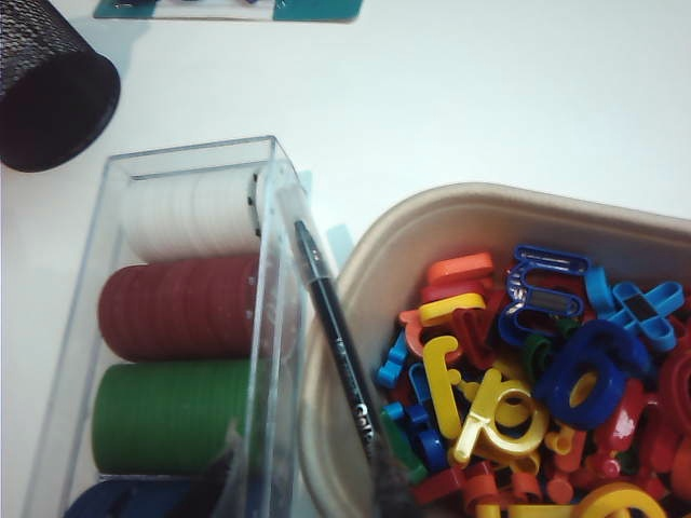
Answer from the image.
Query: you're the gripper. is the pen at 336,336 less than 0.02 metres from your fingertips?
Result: no
